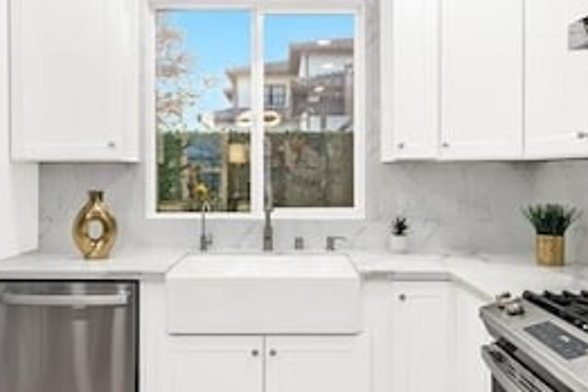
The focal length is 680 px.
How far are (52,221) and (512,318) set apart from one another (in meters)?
2.54

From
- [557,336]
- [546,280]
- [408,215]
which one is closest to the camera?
[557,336]

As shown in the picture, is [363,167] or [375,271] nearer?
[375,271]

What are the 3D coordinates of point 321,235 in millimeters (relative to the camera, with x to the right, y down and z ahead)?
(148, 209, 3703)

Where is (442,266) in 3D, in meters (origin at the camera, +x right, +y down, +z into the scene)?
(0.67, 0.32, 3.08)

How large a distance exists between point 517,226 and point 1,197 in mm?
2615

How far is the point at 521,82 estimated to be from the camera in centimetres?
276

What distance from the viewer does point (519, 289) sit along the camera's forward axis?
2.49 m

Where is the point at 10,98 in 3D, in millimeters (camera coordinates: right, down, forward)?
(-1357, -472, 3252)

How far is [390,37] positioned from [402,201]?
2.96 ft

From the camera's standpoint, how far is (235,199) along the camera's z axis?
380cm

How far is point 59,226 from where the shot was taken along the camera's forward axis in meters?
3.66

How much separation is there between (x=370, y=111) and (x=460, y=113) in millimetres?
733

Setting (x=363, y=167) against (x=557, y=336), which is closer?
(x=557, y=336)

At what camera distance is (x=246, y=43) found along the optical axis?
379 cm

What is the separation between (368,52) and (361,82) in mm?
162

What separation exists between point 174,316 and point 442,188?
1600 mm

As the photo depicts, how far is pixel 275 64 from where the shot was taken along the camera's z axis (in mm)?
3804

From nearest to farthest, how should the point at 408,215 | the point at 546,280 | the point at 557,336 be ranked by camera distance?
1. the point at 557,336
2. the point at 546,280
3. the point at 408,215

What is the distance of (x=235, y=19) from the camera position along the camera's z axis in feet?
12.4

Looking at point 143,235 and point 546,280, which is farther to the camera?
point 143,235

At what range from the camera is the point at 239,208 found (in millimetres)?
3799

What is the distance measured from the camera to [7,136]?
3.26 m
